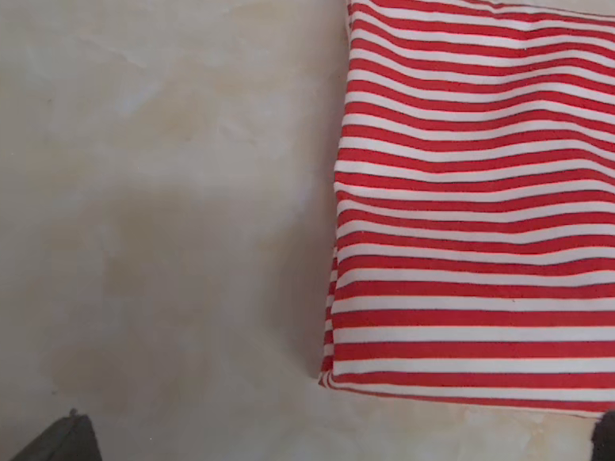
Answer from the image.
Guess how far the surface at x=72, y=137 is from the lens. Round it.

22 cm.

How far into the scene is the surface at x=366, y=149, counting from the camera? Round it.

23 cm.

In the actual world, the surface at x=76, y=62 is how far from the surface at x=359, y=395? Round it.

18 cm.

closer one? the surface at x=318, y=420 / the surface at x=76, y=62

The surface at x=318, y=420.

